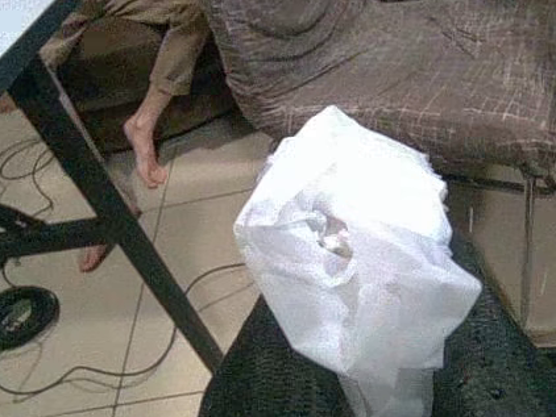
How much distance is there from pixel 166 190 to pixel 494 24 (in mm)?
841

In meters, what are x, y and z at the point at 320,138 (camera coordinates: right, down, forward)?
(0.006, -0.010, 0.077)

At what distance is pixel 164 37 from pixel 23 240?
2.594 feet

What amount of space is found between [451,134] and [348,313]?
620 millimetres

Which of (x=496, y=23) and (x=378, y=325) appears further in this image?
(x=496, y=23)

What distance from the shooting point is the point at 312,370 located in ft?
0.205

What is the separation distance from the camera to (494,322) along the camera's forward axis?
0.063 m

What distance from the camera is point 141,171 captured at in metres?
1.346

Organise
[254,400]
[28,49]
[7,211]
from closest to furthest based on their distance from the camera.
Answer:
[254,400] < [28,49] < [7,211]

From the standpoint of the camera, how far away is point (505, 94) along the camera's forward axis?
649 millimetres

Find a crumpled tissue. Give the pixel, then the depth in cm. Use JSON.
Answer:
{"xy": [349, 253], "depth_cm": 6.5}

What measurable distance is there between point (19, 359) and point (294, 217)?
1.161m

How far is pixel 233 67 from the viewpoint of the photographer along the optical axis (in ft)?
2.470

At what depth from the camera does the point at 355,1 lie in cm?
90.8

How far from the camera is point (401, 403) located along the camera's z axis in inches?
2.49

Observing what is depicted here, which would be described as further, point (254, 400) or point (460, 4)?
point (460, 4)

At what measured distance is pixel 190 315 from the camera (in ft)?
2.232

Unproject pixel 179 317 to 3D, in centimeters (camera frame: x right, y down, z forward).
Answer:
(-12.0, 13.6, 67.1)
